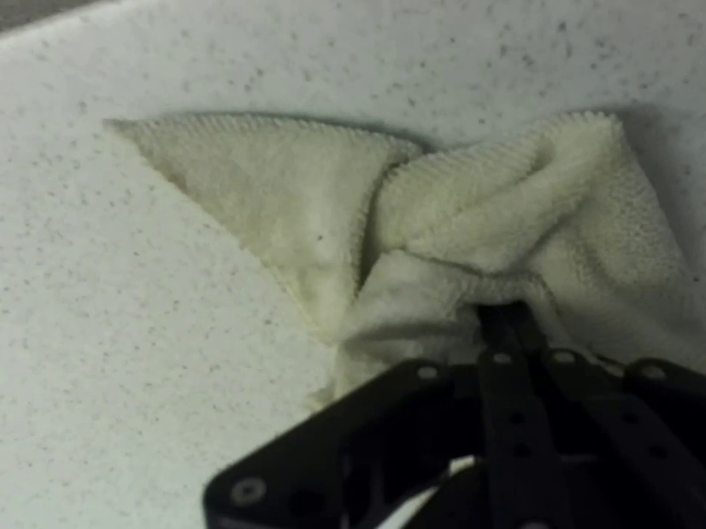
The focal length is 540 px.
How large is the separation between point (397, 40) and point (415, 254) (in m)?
0.058

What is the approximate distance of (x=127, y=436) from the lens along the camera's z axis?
252mm

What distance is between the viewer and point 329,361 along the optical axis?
205 mm

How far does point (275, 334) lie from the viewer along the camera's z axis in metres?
0.204

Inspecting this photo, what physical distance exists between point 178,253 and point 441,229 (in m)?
0.097

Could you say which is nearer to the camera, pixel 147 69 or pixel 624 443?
pixel 624 443

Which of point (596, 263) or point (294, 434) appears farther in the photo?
point (596, 263)

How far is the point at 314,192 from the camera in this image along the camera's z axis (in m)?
0.159

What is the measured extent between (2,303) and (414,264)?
172 millimetres

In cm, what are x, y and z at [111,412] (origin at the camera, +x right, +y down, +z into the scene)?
(-10.5, 6.5, 24.6)

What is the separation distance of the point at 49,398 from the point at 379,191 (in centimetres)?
18.7

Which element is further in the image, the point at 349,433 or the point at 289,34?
the point at 289,34

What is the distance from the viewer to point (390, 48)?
14.6 cm

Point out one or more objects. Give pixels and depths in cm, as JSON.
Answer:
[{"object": "cloth", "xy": [485, 206], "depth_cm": 14.5}]

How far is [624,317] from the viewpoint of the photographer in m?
0.151

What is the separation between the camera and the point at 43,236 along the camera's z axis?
203mm

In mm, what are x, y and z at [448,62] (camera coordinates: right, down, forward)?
(26, -55, 144)

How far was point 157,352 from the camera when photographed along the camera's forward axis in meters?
0.221
